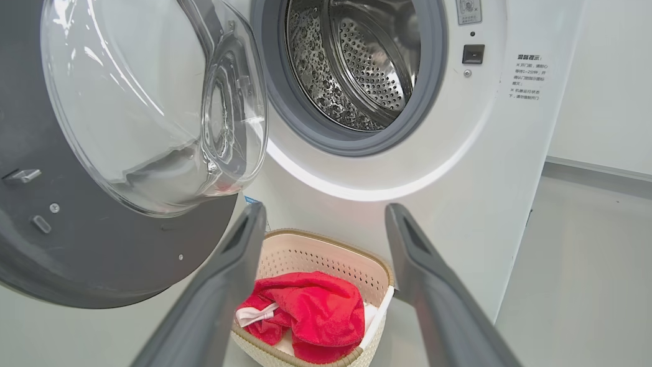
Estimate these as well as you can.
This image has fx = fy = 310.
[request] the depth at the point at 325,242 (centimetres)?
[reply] 57.7 centimetres
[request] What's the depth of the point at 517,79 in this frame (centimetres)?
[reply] 32.5 centimetres
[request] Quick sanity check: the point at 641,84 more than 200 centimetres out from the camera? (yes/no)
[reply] no
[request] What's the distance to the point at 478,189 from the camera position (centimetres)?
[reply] 40.4 centimetres
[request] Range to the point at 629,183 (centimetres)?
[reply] 88.0 centimetres
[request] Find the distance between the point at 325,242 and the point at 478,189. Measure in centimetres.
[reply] 28.3 centimetres
